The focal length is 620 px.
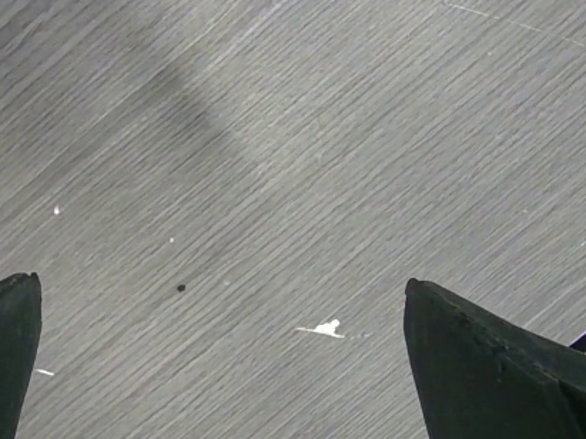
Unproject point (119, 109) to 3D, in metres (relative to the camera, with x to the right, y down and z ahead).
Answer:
(-0.064, -0.041, 0.220)

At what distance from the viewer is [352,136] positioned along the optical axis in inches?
9.93

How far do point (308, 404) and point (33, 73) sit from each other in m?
0.187

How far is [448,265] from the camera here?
0.944 feet

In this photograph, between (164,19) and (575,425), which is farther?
(164,19)

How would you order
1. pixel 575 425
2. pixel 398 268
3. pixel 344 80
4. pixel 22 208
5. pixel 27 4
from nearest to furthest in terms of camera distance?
pixel 575 425, pixel 27 4, pixel 22 208, pixel 344 80, pixel 398 268

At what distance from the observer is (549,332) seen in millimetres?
319

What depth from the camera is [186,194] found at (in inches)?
9.39

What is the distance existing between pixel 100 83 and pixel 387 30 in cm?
11.1

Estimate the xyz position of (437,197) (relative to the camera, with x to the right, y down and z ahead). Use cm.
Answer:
(6.1, -1.0, 27.4)

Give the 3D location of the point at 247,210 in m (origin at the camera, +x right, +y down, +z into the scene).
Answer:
(-0.019, -0.004, 0.248)

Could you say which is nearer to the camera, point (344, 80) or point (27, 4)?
point (27, 4)

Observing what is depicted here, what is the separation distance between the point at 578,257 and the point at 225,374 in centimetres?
17.7

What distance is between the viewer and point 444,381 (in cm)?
12.4

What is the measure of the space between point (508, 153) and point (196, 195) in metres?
0.138

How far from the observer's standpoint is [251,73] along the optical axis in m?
0.231

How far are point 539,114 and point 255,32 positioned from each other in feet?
0.430

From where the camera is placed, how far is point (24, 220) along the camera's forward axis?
222 mm

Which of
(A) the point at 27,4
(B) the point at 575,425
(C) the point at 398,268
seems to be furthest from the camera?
(C) the point at 398,268

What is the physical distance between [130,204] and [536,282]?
0.643 feet

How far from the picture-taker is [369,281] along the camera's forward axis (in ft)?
0.910

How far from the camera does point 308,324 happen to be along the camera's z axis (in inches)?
10.84

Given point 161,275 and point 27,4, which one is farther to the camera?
point 161,275
